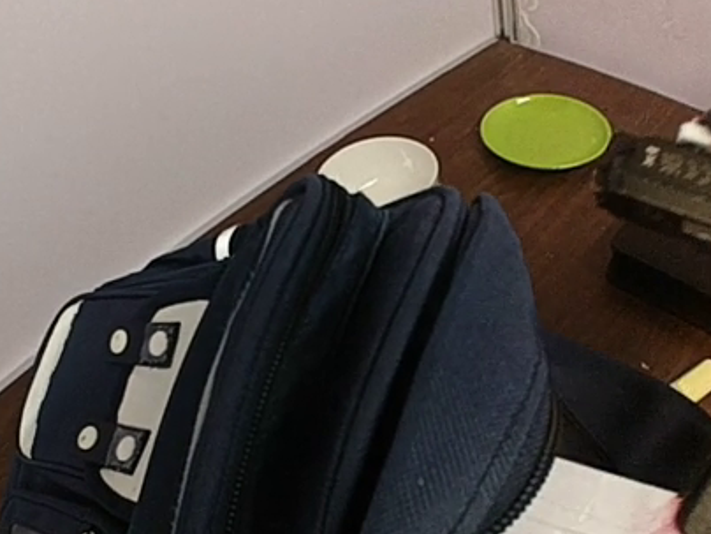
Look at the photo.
Input: From the camera, how far is the point at (231, 154)?
(a) 268.9 cm
(b) 67.7 cm
(c) 134.9 cm
(d) 34.0 cm
Output: (b)
Input: Need the camera-distance difference: the point at (266, 284) minus the point at (500, 365).
(a) 1.4 cm
(b) 2.7 cm
Output: (b)
Input: At what distance from the camera does the point at (523, 92) appear?
(a) 35.7 cm
(b) 154.7 cm
(c) 74.3 cm
Output: (c)
Input: Where along the depth axis is the point at (585, 73), counting from the camera?
(a) 310.9 cm
(b) 630.3 cm
(c) 153.4 cm
(d) 75.7 cm
Output: (d)
Input: I want to know how far the point at (509, 36) is from the camera.
(a) 195.1 cm
(b) 19.2 cm
(c) 41.5 cm
(d) 90.0 cm
Output: (d)
Input: From this vantage point, how far off is the point at (373, 406)?
(a) 14.0 cm
(b) 9.2 cm
(c) 6.1 cm
Output: (b)
Input: How far is the point at (500, 365) from the point at (509, 36)?
(a) 46.5 cm
(b) 93.1 cm
(c) 186.1 cm
Output: (b)
